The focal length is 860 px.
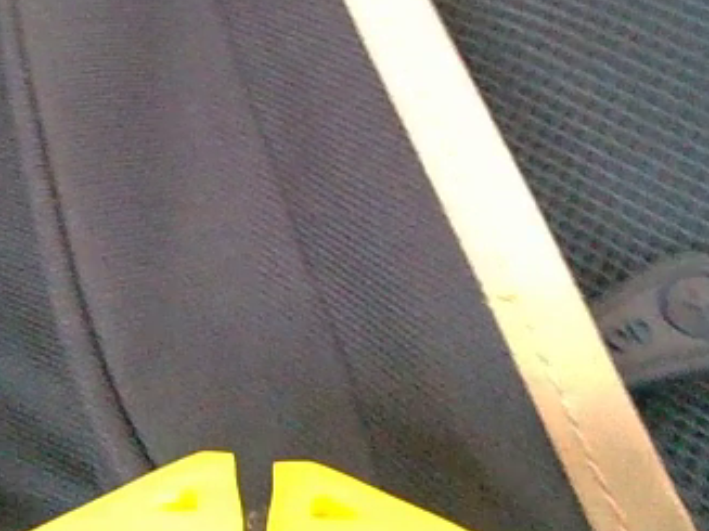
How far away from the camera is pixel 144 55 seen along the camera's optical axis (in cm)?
12.3

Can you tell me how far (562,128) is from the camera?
109 millimetres

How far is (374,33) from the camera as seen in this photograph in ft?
0.38

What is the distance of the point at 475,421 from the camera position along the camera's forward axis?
0.10 meters

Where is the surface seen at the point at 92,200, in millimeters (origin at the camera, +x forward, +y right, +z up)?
(120, -38, 9)

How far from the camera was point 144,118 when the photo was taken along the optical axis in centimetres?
12.1

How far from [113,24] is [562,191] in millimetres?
70

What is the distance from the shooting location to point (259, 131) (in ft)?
0.38

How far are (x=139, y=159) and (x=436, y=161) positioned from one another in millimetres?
42

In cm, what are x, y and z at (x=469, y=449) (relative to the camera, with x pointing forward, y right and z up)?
(10.3, 1.3, -2.1)

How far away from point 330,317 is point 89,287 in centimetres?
3.5

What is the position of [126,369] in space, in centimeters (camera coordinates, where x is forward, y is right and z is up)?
(11.5, -3.1, -1.4)

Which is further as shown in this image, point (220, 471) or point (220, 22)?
point (220, 22)

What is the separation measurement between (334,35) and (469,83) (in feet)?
0.06

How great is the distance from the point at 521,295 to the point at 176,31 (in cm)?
6.2

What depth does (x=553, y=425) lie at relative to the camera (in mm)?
101

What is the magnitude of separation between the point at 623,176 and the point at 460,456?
39mm

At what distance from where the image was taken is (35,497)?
0.13 meters

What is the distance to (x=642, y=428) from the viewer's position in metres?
0.10
